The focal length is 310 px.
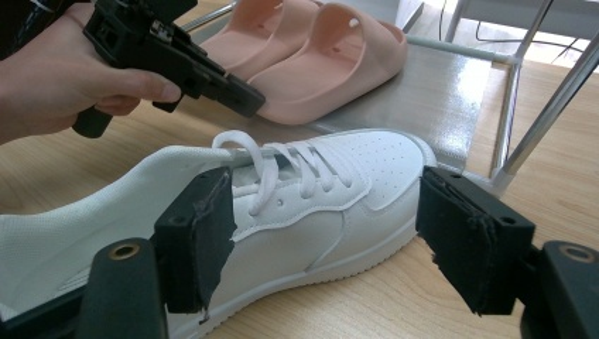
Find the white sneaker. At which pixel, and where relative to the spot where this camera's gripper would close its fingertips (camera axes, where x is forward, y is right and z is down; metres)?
[283,212], offset (0.035, -0.016, 0.014)

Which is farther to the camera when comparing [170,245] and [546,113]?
[546,113]

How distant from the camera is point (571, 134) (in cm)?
31.1

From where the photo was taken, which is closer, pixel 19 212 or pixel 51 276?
pixel 51 276

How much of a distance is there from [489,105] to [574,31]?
1524mm

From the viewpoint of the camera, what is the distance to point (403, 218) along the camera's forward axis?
0.199 m

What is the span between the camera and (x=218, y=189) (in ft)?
0.283

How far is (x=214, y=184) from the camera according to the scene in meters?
0.087

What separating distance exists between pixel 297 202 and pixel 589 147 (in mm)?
321

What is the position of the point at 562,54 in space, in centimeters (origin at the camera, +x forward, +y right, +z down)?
(154.7, 134.1, -58.1)

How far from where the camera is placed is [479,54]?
420 mm

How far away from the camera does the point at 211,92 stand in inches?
9.85

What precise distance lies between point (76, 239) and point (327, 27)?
13.24 inches

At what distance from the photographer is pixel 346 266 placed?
0.195 metres

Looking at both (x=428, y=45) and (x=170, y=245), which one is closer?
(x=170, y=245)

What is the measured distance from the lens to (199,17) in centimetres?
52.6

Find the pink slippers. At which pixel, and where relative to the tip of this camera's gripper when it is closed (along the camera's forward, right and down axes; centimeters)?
(318,57), offset (24.7, 1.5, -13.7)

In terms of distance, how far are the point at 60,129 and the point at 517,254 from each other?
0.290 metres

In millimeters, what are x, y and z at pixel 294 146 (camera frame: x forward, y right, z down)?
(192, -3, -14)
